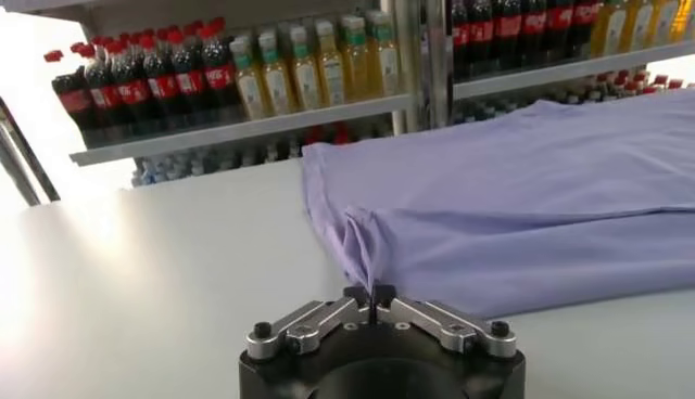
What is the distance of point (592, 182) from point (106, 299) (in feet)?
1.372

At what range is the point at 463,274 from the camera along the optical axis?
249 millimetres

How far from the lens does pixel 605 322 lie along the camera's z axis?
19.7 cm

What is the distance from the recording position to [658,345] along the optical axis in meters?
0.182

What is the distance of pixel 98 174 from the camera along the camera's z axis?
1.222 m

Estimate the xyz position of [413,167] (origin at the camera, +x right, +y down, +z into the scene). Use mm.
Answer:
(72, -41, 391)

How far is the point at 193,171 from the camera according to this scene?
41.49 inches

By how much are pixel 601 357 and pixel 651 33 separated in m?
1.193

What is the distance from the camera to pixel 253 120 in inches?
36.83

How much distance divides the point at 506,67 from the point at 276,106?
0.636 metres

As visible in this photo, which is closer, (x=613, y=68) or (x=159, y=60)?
(x=159, y=60)

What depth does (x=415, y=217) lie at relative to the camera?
300mm

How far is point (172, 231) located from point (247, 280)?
0.417 feet

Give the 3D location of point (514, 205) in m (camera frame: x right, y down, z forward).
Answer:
(0.143, 0.000, 0.305)

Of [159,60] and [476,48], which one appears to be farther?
[476,48]

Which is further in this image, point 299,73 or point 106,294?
point 299,73

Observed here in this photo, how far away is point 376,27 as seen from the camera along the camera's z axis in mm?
894

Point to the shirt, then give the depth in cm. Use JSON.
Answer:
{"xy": [510, 205], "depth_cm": 30.6}
